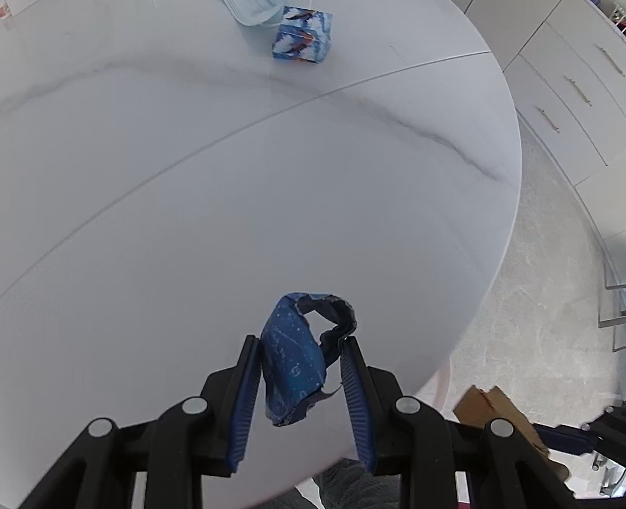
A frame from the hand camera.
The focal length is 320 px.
(1) Length of the straight line joining the small blue carton at 302,36 and the crumpled blue wrapper at 294,365, in m?
Solution: 0.27 metres
(2) How much distance separates the camera from the point at 124,274, in m?
Solution: 0.19 metres
(3) Tell me the distance from the viewpoint to the round white table at 151,186. (Unit: m)
Solution: 0.21 metres
(4) How far from the point at 560,248 is the point at 263,64, in m?
Solution: 1.65 metres
